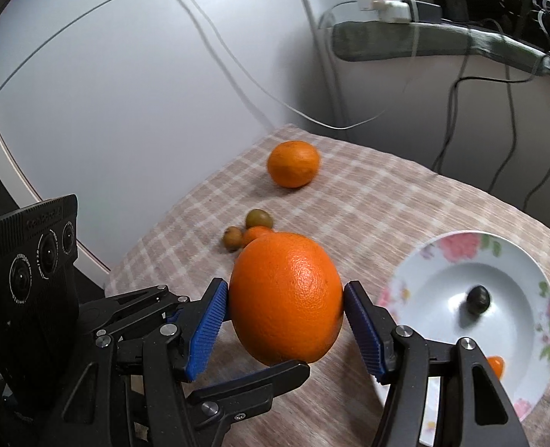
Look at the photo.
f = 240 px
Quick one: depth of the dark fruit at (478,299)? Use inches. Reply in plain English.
Looking through the camera, the dark fruit at (478,299) is about 4.9in away.

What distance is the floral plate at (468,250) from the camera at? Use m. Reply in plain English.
The range from the camera to the floral plate at (468,250) is 0.152m.

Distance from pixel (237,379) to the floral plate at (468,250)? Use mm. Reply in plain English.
The segment joining the floral plate at (468,250) and pixel (237,379) has a length of 202mm.

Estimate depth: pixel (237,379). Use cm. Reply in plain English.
In camera coordinates, pixel (237,379) has a depth of 8.0cm.

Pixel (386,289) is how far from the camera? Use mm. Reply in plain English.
Pixel (386,289) is at a depth of 154mm.

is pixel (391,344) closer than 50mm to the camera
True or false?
false

